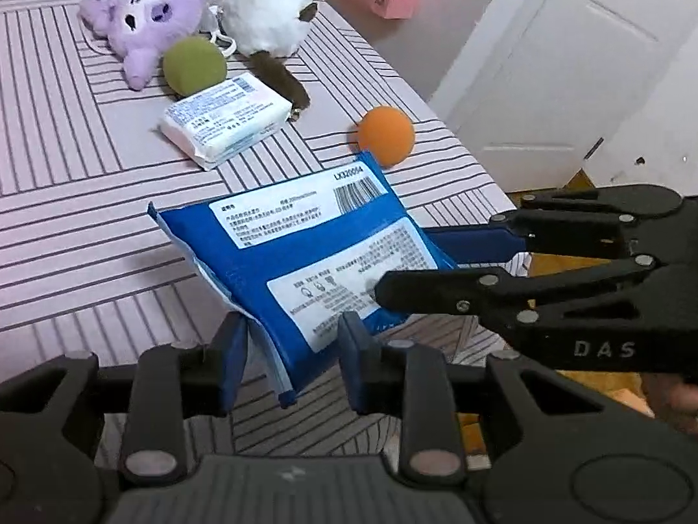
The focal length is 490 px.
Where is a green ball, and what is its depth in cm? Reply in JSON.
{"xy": [192, 65], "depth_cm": 29.9}
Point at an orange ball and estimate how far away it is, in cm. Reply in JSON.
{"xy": [383, 132], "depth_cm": 32.2}
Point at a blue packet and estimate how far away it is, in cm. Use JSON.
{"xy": [297, 252], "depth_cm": 18.1}
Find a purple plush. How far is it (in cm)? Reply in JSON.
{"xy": [146, 6], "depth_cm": 30.8}
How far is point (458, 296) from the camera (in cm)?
16.9
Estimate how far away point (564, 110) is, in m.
1.224
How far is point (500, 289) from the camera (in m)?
0.156
